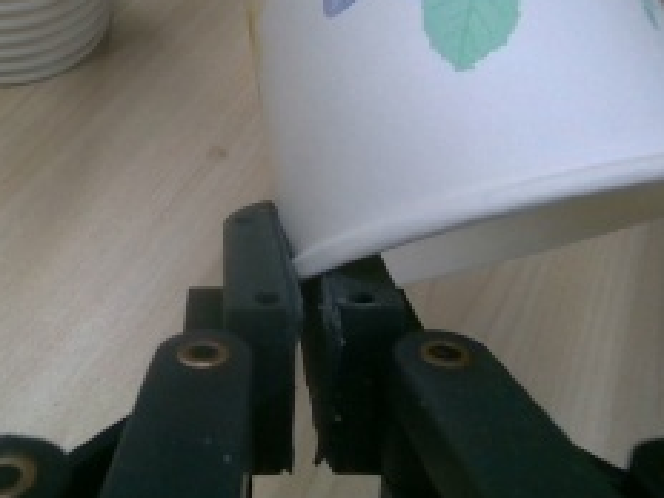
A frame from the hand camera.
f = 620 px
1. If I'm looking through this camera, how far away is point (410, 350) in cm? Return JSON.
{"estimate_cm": 7.4}
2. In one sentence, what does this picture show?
A black gripper is at the rim of a tilted white cup with a printed leaf design, above a light wood-grain surface.
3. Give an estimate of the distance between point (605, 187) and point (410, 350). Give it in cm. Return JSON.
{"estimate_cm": 2.9}
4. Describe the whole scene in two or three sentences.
A black two-fingered gripper reaches in from the bottom of the view, with its fingertips at the rim of a tilted white cup decorated with a green leaf. The setting is a light wood-grain surface. Part of a white ribbed object is visible in the top left corner.
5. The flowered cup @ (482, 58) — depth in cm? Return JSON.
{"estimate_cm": 8.2}
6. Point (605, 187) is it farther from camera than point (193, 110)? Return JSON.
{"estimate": false}
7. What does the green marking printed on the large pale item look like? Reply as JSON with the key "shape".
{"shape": "leaf"}
